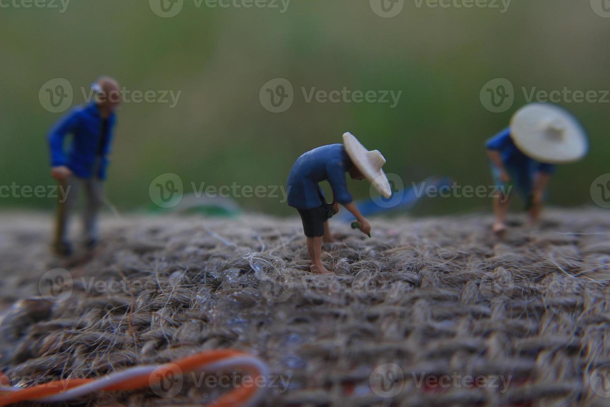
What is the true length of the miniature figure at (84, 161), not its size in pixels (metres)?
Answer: around 0.021 metres
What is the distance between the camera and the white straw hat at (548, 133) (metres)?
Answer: That's 0.059 metres.
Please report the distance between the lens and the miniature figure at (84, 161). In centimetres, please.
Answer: It's 6.3 centimetres away.
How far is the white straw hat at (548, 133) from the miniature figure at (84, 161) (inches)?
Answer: It's about 2.0 inches.
